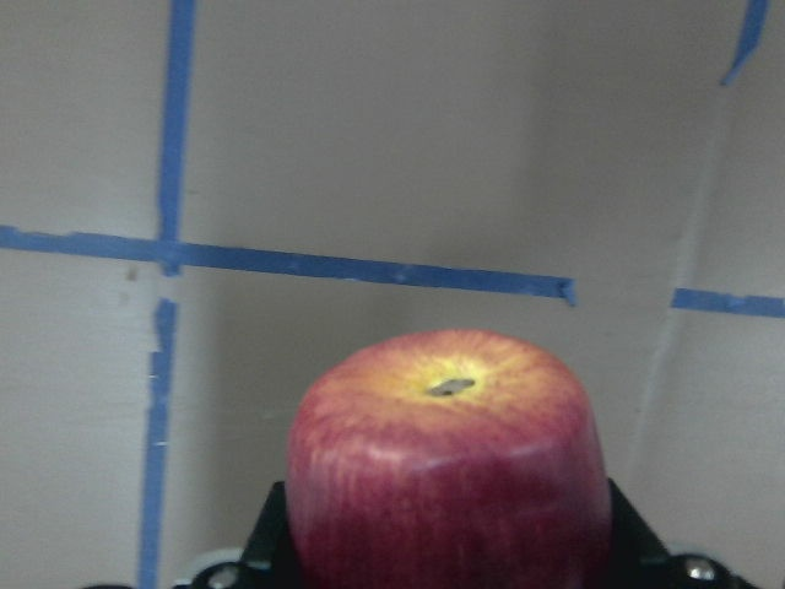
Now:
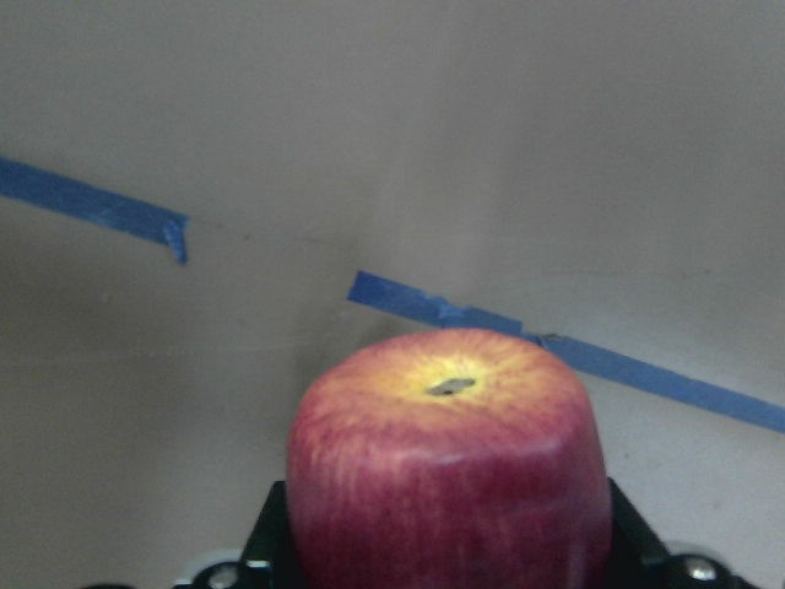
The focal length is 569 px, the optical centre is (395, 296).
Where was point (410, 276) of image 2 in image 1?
[748, 294]
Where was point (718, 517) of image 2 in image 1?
out of view
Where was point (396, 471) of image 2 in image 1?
moved
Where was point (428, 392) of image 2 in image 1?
moved
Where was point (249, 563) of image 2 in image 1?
on the gripper
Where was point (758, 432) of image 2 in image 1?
out of view
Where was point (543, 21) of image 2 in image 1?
out of view
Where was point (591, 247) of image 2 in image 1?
out of view
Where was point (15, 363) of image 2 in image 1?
hidden
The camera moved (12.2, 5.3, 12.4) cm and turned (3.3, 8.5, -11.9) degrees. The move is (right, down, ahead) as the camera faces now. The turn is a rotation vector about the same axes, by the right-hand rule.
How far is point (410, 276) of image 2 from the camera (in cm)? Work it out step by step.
In image 1: (748, 294)
Lens distortion: small
Corrected for the turn = (748, 294) rotated by (-3.3, -8.5, 11.9) degrees = (632, 385)
Shift in x = 632 − 410 = 222 px
Pixels from centre = 632 − 395 = 237 px
Depth = (focal length × move right − pixels from centre × move ahead) ÷ shift = (569 × 12.2 − 237 × 12.4) ÷ 222 = (6941.8 − 2938.8) ÷ 222 = 4003 ÷ 222 = 18.0 cm
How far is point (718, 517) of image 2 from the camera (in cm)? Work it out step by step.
In image 1: out of view, so can't triangulate
Estimated depth ≈ 22.5 cm
